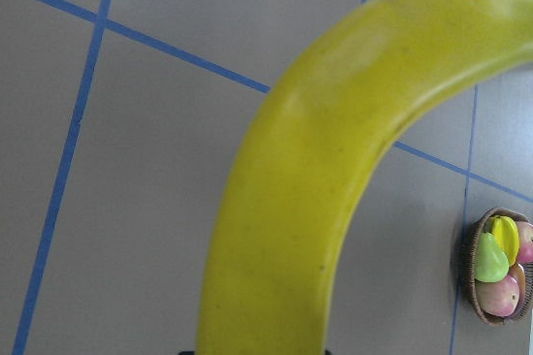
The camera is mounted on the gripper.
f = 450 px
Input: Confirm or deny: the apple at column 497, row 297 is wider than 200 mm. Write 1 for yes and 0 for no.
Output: 0
